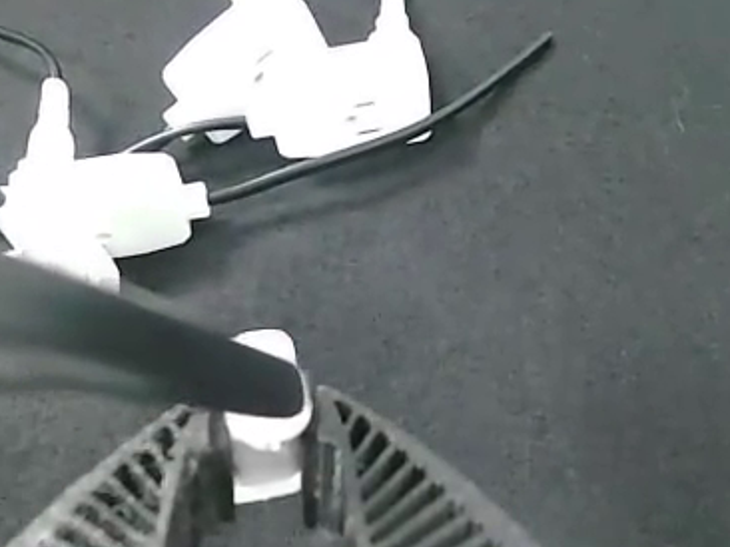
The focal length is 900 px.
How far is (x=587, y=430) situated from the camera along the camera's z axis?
0.771 feet

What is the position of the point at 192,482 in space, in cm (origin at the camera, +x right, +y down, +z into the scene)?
(-2.2, 2.6, 11.4)

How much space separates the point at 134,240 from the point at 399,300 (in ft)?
0.268

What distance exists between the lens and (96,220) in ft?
0.862

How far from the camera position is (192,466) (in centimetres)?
11.5

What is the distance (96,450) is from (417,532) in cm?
16.8

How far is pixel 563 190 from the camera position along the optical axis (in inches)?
10.69

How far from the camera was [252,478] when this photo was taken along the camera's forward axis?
13.0cm

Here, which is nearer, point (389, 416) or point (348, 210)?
point (389, 416)

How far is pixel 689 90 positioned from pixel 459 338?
0.356 ft

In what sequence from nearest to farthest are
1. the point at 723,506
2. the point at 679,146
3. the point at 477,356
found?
the point at 723,506
the point at 477,356
the point at 679,146

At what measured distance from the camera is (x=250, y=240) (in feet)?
0.906

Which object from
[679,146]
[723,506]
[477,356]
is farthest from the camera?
[679,146]

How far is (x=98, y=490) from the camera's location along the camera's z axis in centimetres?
10.7

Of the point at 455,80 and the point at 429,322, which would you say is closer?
the point at 429,322

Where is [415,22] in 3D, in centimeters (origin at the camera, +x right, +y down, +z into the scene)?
(1.7, -8.5, 31.1)

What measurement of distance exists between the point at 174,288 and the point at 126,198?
3.0cm

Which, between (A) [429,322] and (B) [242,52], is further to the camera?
(B) [242,52]

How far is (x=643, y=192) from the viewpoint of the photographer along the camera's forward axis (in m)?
0.268

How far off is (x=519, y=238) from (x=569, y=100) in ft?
0.172

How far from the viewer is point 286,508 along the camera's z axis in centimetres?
23.3

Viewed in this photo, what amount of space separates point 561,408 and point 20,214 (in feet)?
0.530

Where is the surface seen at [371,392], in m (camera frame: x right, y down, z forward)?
(0.002, 0.032, 0.247)
